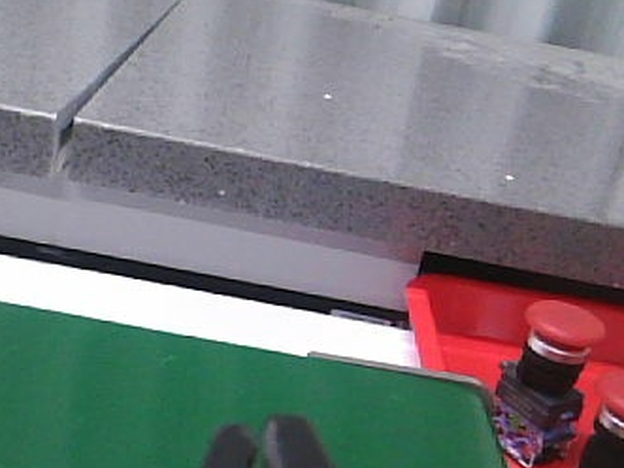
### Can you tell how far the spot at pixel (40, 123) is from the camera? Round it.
The z-distance from the camera to the spot at pixel (40, 123) is 52 centimeters.

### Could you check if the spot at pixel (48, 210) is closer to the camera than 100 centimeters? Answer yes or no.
yes

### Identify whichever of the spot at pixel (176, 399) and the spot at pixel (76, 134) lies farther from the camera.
Given the spot at pixel (176, 399) and the spot at pixel (76, 134), the farther one from the lens is the spot at pixel (76, 134).

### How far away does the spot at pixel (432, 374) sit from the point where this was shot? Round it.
The spot at pixel (432, 374) appears at a camera distance of 39 centimeters.

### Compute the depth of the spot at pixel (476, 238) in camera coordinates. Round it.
Relative to the camera, the spot at pixel (476, 238) sits at a depth of 54 centimeters.

